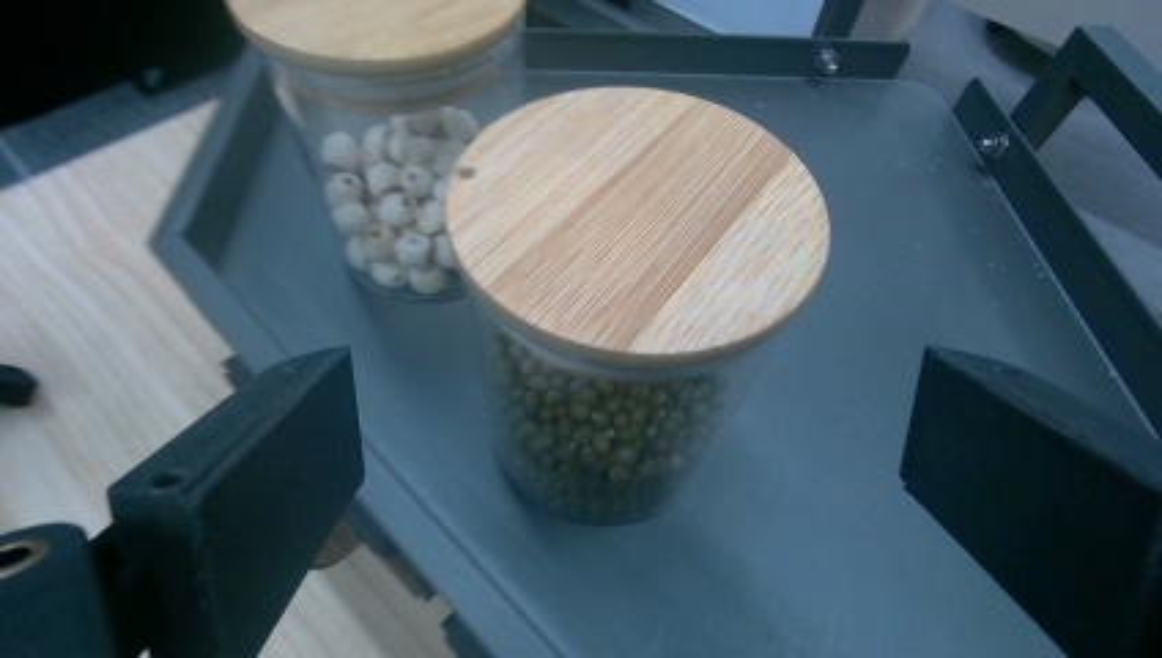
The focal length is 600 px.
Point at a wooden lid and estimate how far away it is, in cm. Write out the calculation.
Location: (639, 226)
Edges: (448, 226), (829, 226)
Span in pixels = 829 - 448 = 381 px
Real span ≈ 6.3 cm
Distance from the camera = focal length × real span / span in pixels = 600 × 6.3 / 381 = 9.9 cm
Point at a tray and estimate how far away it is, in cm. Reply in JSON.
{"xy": [796, 563], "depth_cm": 14.4}
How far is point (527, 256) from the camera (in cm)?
9.2
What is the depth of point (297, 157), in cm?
22.0
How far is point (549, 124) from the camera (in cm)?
11.1
